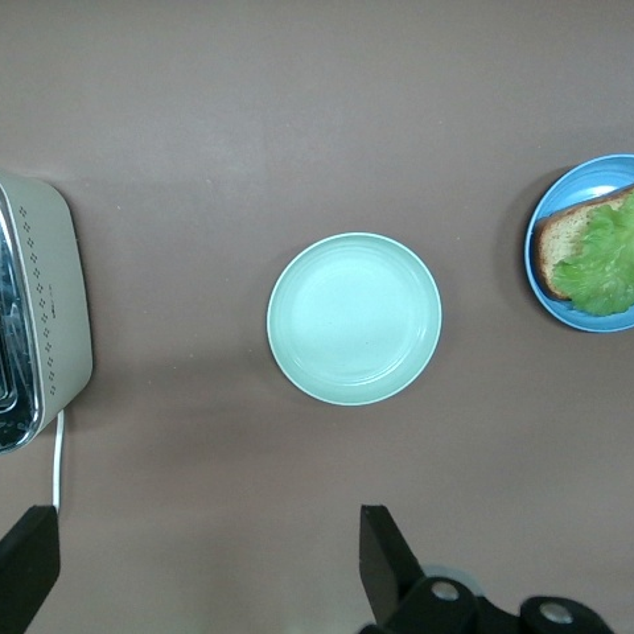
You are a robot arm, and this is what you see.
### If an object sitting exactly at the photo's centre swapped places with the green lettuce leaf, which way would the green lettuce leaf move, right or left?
Left

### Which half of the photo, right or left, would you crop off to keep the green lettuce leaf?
Left

